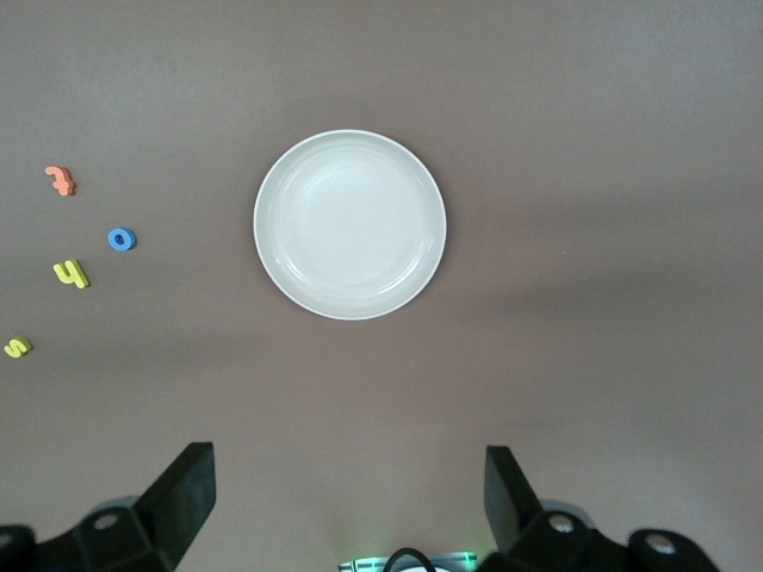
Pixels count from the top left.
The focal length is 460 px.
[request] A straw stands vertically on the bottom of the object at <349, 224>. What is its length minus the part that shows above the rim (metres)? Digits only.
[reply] 0.015
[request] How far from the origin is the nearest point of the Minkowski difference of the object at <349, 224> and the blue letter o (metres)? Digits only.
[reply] 0.140
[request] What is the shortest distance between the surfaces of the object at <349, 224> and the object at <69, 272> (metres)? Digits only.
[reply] 0.207
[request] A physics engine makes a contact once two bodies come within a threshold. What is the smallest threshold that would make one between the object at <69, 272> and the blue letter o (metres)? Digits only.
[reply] 0.046
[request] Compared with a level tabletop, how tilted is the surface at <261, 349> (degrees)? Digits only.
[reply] 0
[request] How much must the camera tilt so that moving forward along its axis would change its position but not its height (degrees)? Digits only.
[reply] 71
